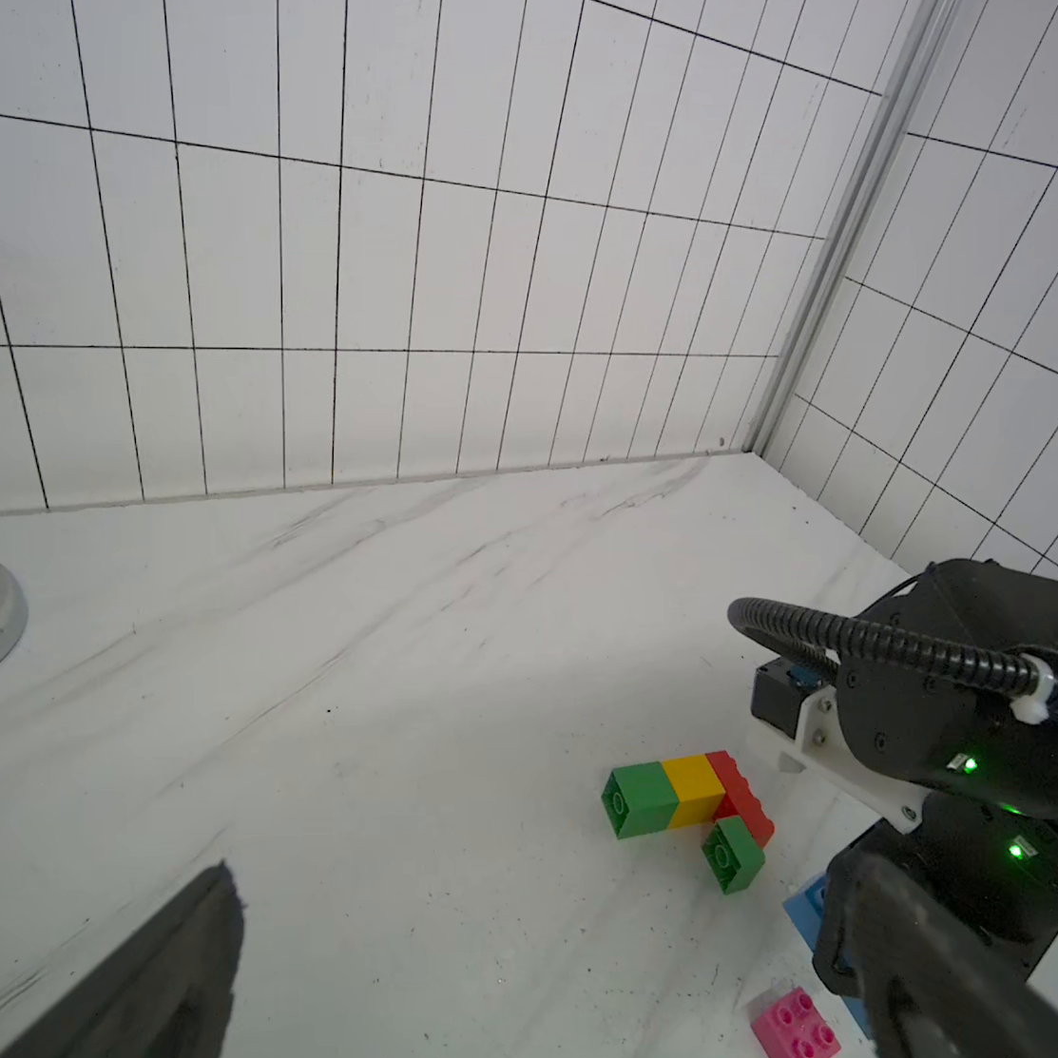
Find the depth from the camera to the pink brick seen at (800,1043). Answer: 2.9 inches
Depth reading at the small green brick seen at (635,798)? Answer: 16.7 inches
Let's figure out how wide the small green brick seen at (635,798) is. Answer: 1.9 inches
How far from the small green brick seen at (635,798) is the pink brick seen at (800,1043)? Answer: 14.6 inches
